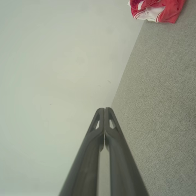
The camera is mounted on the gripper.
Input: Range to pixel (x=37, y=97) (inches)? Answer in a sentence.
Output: Pixel (x=37, y=97) has a depth from the camera of 25.4 inches.
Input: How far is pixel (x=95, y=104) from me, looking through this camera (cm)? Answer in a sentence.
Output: Pixel (x=95, y=104) is at a depth of 67.1 centimeters.
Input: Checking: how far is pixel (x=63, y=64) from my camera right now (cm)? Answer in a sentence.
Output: In camera coordinates, pixel (x=63, y=64) has a depth of 59.1 centimeters.
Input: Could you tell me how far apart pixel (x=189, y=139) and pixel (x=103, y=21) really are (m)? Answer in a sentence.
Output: The Euclidean distance from pixel (x=189, y=139) to pixel (x=103, y=21) measures 0.518 meters.
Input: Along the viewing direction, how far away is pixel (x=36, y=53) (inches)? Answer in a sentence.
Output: Seen from the camera, pixel (x=36, y=53) lies at a depth of 22.5 inches.
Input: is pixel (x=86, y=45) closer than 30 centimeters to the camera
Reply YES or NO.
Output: NO
